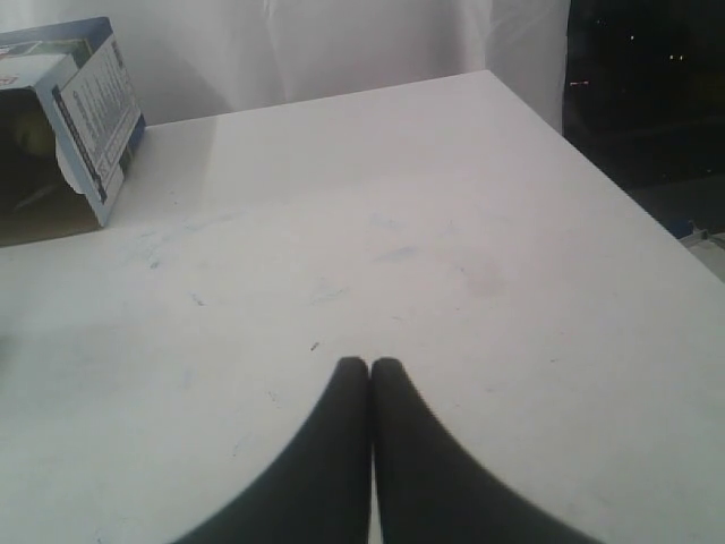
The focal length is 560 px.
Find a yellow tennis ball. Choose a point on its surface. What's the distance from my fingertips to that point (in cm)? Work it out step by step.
Where the fingertips would meet: at (358, 399), depth ≈ 12.0 cm
Yellow tennis ball: at (34, 135), depth ≈ 44.3 cm
Forward = object depth - fingertip depth = 44.3 - 12.0 = 32.3 cm
Right of the fingertips ≈ -25.6 cm
Down from the fingertips ≈ -12.3 cm
Total distance = √(forward² + right² + down²) = √(32.3² + (-25.6)² + (-12.3)²) = 43.0 cm
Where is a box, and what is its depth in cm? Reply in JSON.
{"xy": [71, 119], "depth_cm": 47.7}
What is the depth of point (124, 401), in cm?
32.4
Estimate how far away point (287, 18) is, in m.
0.70
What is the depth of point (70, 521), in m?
0.27
